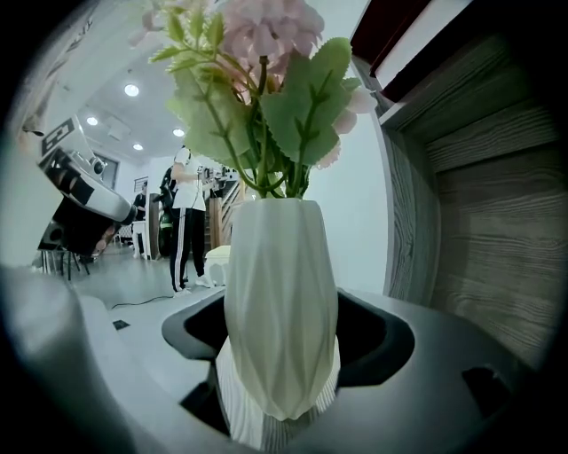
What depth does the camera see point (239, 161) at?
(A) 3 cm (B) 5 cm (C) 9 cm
C
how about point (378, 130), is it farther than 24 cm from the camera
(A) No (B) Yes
A
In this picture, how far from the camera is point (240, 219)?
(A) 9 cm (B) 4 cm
A
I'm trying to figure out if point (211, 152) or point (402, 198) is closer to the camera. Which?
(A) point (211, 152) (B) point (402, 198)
A
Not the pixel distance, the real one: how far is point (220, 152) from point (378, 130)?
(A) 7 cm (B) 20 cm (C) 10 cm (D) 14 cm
B
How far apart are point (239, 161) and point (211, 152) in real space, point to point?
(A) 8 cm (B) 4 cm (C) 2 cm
C
